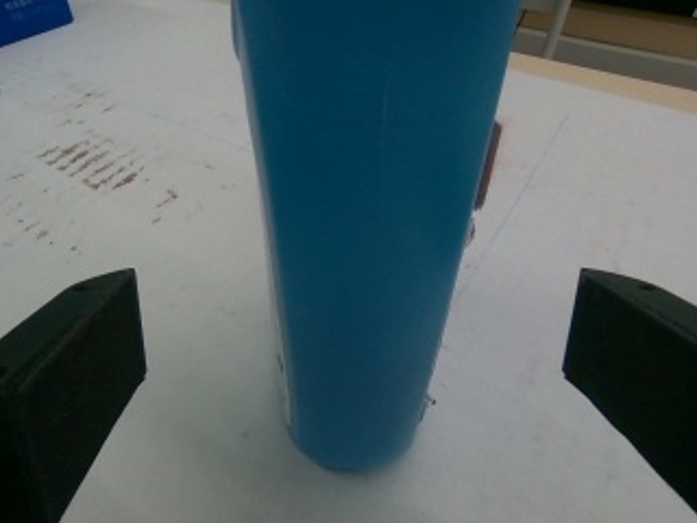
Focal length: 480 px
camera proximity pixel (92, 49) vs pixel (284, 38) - pixel (284, 38)
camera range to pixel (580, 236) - 239 millimeters
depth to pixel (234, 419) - 164 millimeters
